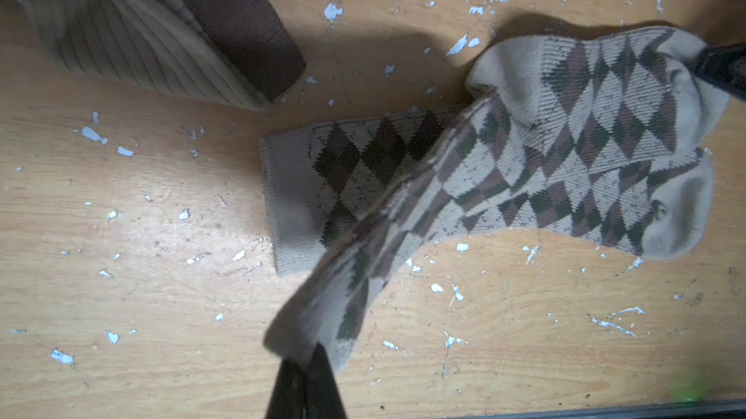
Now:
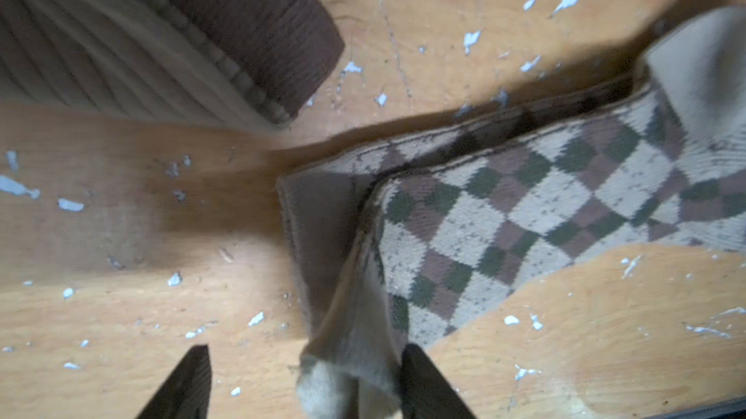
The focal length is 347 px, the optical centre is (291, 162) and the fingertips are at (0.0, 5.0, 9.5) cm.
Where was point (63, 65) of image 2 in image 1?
[140, 60]
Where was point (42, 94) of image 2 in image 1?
[126, 75]
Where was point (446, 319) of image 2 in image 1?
[384, 276]
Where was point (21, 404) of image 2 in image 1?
[65, 300]
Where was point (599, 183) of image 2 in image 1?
[500, 154]
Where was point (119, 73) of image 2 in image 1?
[173, 66]
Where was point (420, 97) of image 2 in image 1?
[357, 103]
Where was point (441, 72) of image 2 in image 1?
[371, 88]
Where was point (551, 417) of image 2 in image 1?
[482, 391]
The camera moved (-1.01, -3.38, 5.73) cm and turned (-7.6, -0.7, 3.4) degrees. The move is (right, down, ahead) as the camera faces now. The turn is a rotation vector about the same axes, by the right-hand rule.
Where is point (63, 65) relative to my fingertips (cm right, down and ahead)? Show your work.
Same point in image 1: (140, 60)
Lens distortion: small
Corrected for the turn = (140, 60) rotated by (7.6, 0.7, -3.4) degrees = (131, 18)
Disparity in x = 131 - 63 = 68 px
Pixels from centre = 131 - 291 = -160 px
Depth = (focal length * move right - pixels from centre * move ahead) / disparity = (347 * (-1.01) - (-160) * 5.73) / 68 = (-350.47 - (-916.8)) / 68 = 566.33 / 68 = 8.3 cm
Right of the camera = (x - centre x) * depth / focal length = (63 - 291) * 8.3 / 347 = -5.5 cm
Down from the camera = (y - centre y) * depth / focal length = (65 - 162) * 8.3 / 347 = -2.3 cm
Offset = (right, down, depth) - fingertips = (-5.5, -2.3, 8.3) - (0.0, 5.0, 9.5) = (-5.5, -7.3, -1.2) cm
Between the fingers? no
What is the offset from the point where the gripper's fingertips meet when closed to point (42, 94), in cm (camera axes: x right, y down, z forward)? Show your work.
Same point in image 1: (126, 75)
Lens distortion: small
Corrected for the turn = (126, 75) rotated by (7.6, 0.7, -3.4) degrees = (118, 35)
Disparity in x = 118 - 42 = 76 px
Pixels from centre = 118 - 291 = -173 px
Depth = (focal length * move right - pixels from centre * move ahead) / disparity = (347 * (-1.01) - (-173) * 5.73) / 76 = (-350.47 - (-991.29)) / 76 = 640.82 / 76 = 8.4 cm
Right of the camera = (x - centre x) * depth / focal length = (42 - 291) * 8.4 / 347 = -6.0 cm
Down from the camera = (y - centre y) * depth / focal length = (94 - 162) * 8.4 / 347 = -1.6 cm
Offset = (right, down, depth) - fingertips = (-6.0, -1.6, 8.4) - (0.0, 5.0, 9.5) = (-6.0, -6.6, -1.1) cm
Between the fingers? no
